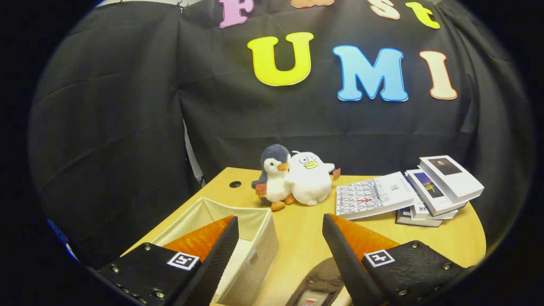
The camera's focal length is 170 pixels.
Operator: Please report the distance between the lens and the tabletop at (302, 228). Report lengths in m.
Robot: Roughly 0.476 meters
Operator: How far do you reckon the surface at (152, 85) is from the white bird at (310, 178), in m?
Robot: Roughly 0.956 meters
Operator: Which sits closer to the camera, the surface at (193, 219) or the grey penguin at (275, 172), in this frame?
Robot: The surface at (193, 219)
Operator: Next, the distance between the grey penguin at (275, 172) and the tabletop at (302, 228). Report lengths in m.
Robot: Roughly 0.218 meters
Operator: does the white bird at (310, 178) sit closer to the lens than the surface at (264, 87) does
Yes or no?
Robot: Yes
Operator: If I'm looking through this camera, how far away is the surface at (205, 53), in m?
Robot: Roughly 0.804 meters
